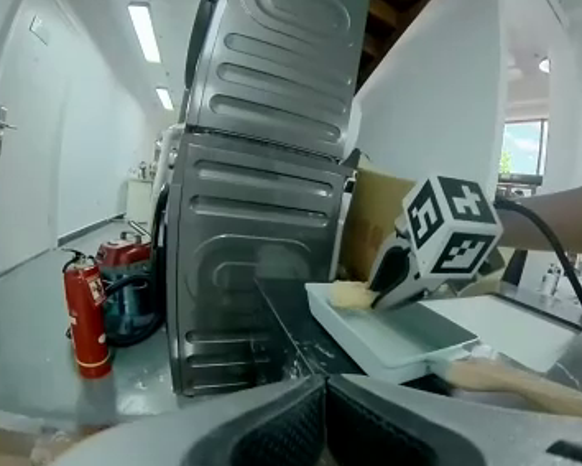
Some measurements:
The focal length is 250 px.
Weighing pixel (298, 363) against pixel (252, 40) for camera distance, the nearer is pixel (298, 363).
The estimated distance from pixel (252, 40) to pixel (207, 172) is 39.7 cm.
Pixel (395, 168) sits 163.0 cm from the camera.
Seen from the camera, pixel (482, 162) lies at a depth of 104.9 cm.
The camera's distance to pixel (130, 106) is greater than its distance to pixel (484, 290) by 289.2 cm.
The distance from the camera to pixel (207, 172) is 65.8 cm.
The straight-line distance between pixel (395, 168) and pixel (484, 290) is 116.0 cm.
